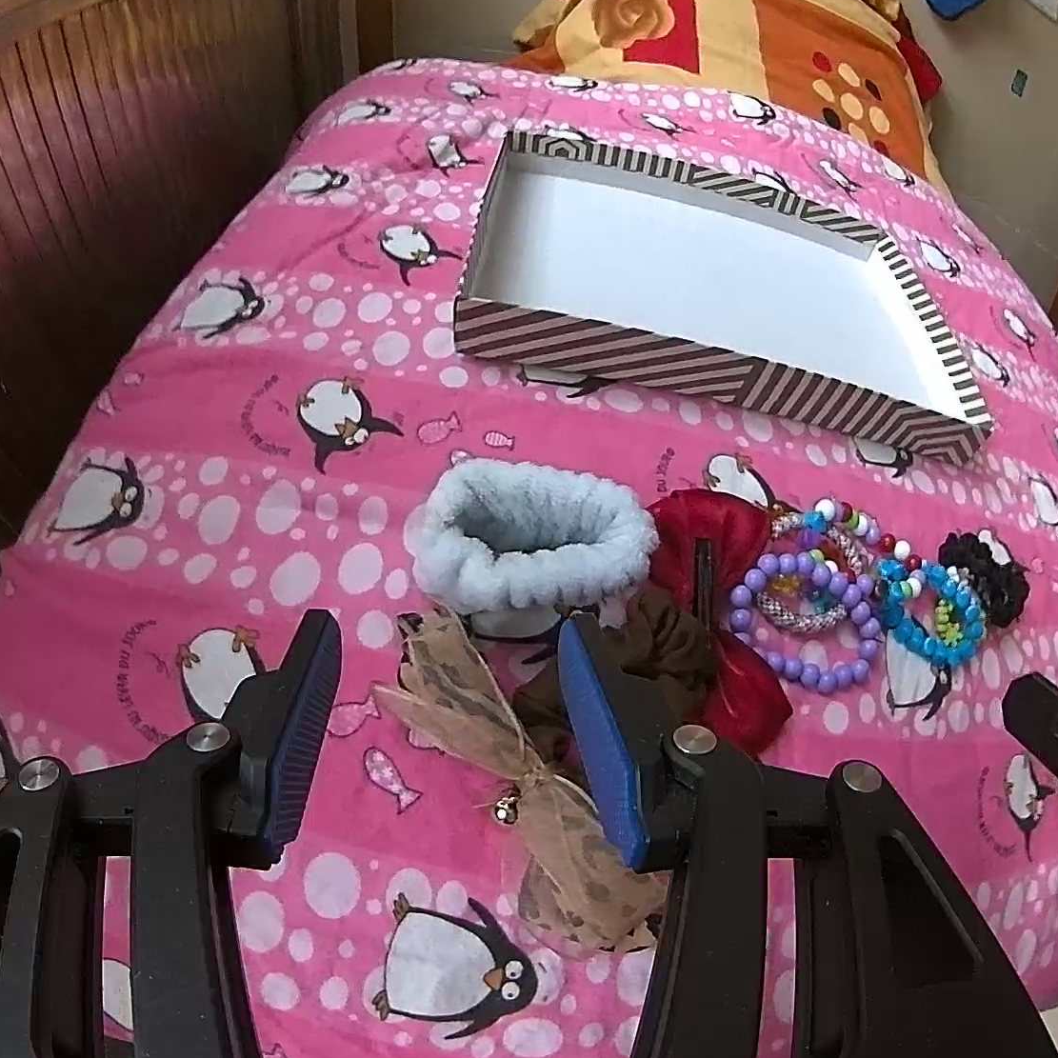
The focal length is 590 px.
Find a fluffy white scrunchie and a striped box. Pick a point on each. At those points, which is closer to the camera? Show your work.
Fluffy white scrunchie: at (504, 534), depth ≈ 20.2 cm
Striped box: at (489, 329), depth ≈ 27.2 cm
Comparison: 20.2 < 27.2
Answer: fluffy white scrunchie
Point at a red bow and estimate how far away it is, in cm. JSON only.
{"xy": [748, 707], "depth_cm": 18.2}
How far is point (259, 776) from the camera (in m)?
0.070
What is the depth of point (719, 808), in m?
0.061
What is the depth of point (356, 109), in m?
0.451
